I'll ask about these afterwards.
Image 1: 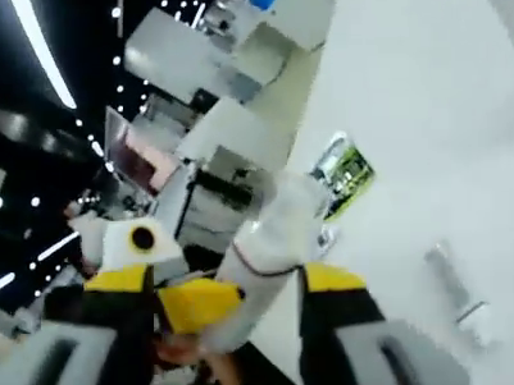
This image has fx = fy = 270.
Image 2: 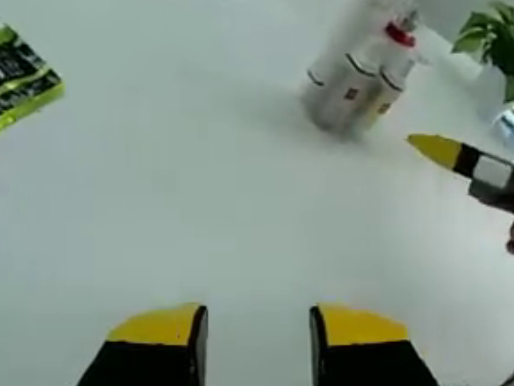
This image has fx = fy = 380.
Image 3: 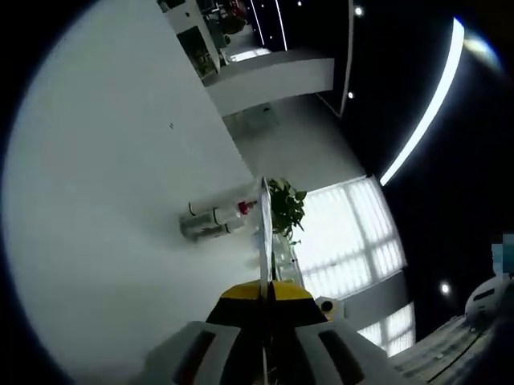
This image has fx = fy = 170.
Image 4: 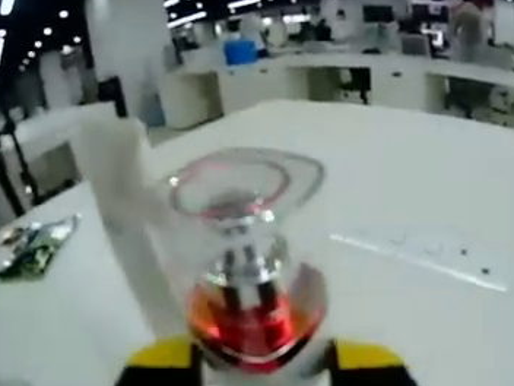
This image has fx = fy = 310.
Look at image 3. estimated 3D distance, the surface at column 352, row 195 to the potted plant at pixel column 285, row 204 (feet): 6
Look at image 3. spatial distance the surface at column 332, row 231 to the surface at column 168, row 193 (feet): 8
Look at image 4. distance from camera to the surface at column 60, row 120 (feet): 6
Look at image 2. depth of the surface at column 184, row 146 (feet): 1
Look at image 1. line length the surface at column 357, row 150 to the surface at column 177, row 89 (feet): 16
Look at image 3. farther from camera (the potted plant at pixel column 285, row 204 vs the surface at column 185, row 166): potted plant at pixel column 285, row 204
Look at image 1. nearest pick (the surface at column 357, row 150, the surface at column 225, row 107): surface at column 357, row 150
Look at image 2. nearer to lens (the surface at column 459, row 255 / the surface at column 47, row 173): surface at column 47, row 173
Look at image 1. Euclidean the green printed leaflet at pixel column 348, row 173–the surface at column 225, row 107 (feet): 6
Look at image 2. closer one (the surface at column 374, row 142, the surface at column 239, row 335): surface at column 239, row 335
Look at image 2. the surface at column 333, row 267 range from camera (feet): 1
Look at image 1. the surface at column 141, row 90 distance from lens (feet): 17
